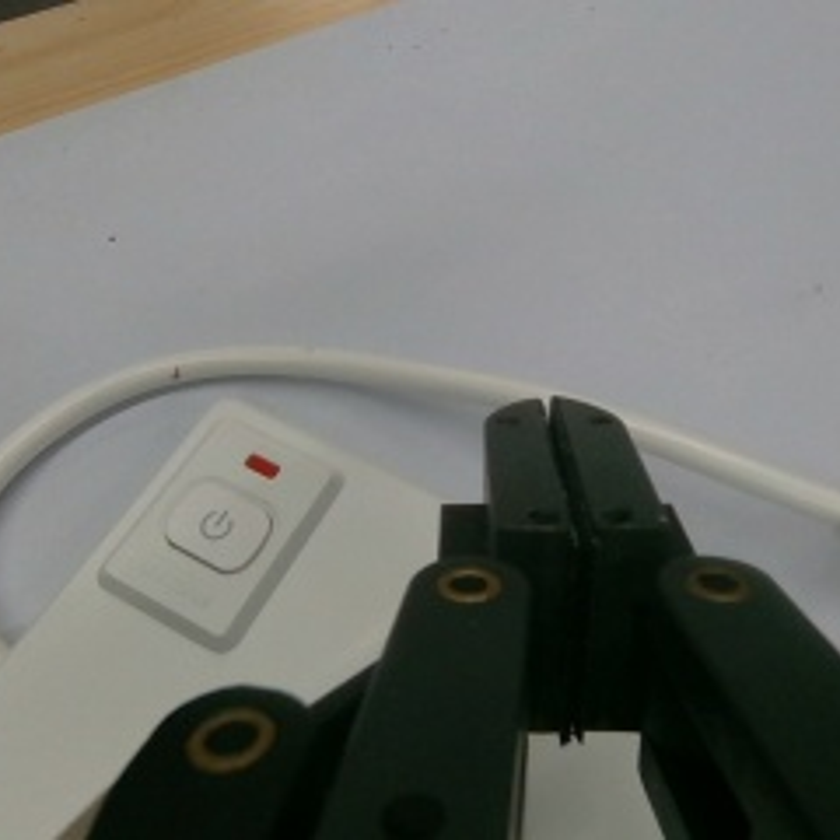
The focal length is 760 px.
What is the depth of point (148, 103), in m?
0.236
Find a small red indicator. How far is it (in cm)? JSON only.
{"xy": [260, 463], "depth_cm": 14.3}
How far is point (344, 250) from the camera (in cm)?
20.8
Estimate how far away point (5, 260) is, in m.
0.202
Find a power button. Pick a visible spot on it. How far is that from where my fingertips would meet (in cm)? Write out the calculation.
Where the fingertips would meet: at (534, 470), depth ≈ 11.4 cm
Power button: at (218, 523), depth ≈ 13.6 cm
Ahead = object depth − fingertip depth = 13.6 − 11.4 = 2.2 cm
Right of the fingertips ≈ -5.5 cm
Down from the fingertips ≈ 1.1 cm
Distance = √(ahead² + right² + down²) = √(2.2² + (-5.5)² + 1.1²) = 6.0 cm
